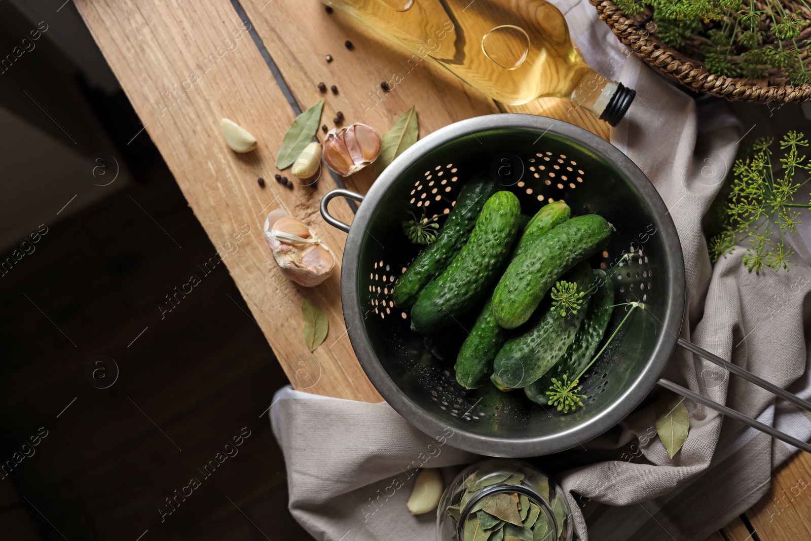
The longest measurement of the bay leaf at (x=397, y=139) is around fifty-five millimetres.
The estimated width of the dried bay leaf at (x=671, y=421) is twenty-two millimetres.
Of the dried bay leaf at (x=671, y=421) and the dill sprig at (x=571, y=388), the bigger one in real life is the dill sprig.
Taking its longest dimension, the green cucumber at (x=486, y=321) measures about one hundred thirty-one millimetres.
